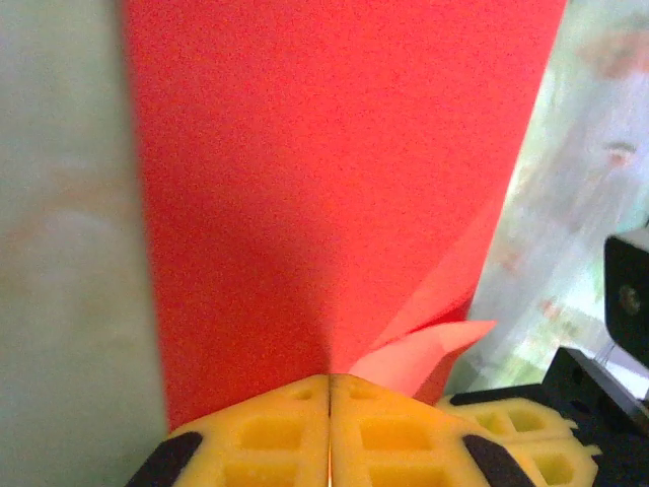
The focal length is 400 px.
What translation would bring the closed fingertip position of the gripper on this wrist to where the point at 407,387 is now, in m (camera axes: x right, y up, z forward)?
(0.024, -0.014, 0.027)

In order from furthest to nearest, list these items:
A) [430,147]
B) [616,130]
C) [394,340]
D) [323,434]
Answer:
[616,130] > [394,340] > [430,147] > [323,434]

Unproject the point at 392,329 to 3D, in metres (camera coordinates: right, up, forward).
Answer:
(0.018, -0.022, 0.104)

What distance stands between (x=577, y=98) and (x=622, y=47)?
0.035m

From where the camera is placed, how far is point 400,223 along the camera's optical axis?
8.9 centimetres

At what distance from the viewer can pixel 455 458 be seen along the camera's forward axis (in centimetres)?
5.8

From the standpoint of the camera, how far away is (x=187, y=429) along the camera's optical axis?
6.6cm

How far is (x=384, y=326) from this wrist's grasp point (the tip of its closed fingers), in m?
0.017

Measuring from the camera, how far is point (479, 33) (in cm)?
8.4

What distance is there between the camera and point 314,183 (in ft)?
0.220

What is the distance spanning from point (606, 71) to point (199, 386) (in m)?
0.174

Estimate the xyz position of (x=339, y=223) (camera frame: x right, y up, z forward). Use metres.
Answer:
(0.003, 0.004, 0.075)

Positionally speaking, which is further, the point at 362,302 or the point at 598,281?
the point at 598,281

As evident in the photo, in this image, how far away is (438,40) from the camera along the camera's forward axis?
0.076 metres

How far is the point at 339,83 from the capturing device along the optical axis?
0.063 metres

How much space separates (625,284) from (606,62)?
81 mm

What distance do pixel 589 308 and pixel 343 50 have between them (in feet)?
1.143

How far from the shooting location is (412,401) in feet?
0.249

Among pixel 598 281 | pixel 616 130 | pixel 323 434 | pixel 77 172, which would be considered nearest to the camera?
pixel 77 172

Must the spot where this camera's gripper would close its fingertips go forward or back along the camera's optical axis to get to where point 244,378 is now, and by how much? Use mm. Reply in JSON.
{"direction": "back", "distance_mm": 22}

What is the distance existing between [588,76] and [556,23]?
0.147 feet

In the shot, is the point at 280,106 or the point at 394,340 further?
the point at 394,340

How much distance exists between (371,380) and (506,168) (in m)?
0.072

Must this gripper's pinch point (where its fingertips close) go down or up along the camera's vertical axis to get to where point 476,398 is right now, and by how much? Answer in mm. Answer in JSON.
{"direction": "down", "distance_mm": 27}

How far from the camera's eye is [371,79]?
2.65 inches

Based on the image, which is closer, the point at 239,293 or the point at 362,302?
the point at 239,293

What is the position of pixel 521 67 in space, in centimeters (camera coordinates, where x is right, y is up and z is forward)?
(5.1, 4.5, 10.2)
